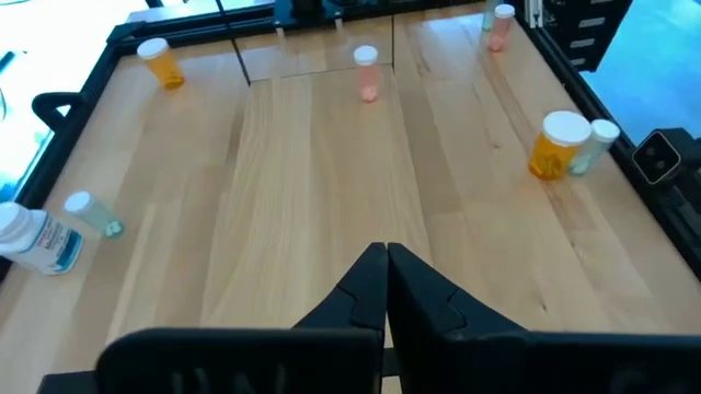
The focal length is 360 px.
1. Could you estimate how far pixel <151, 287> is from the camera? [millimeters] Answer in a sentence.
Pixel <151, 287> lies at roughly 376 millimeters from the camera.
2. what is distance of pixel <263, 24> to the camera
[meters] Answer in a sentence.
The distance from the camera to pixel <263, 24> is 0.640 meters.
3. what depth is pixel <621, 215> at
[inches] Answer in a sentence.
From where the picture was taken, pixel <621, 215> is about 14.5 inches away.
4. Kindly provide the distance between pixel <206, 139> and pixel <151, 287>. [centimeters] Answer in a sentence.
The segment joining pixel <206, 139> and pixel <151, 287> has a length of 21.9 centimeters.
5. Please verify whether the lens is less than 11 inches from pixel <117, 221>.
No
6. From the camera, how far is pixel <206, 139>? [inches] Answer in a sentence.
In camera coordinates, pixel <206, 139> has a depth of 19.8 inches.
